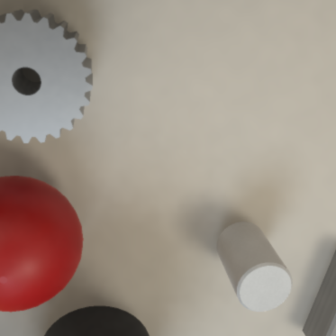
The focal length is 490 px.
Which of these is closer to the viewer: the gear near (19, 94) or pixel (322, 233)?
The gear near (19, 94)
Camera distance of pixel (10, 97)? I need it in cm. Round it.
16 centimetres
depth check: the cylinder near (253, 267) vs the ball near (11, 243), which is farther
The cylinder
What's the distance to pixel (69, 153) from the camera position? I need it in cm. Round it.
19 centimetres
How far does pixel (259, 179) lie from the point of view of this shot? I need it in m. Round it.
0.20 metres
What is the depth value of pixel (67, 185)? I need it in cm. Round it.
19 centimetres
